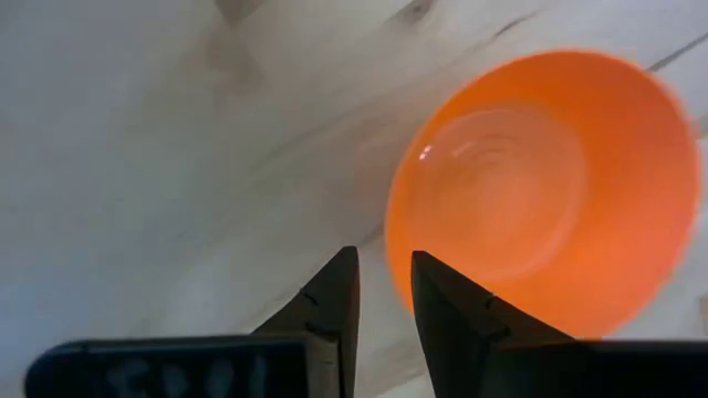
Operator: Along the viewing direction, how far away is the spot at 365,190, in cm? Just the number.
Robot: 16.8
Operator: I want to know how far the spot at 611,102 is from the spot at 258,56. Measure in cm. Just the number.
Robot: 14.5
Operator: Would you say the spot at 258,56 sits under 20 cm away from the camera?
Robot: Yes
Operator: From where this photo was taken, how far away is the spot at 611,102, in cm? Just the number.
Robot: 14.3
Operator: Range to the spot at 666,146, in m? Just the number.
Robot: 0.139
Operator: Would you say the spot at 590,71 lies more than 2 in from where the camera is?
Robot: Yes
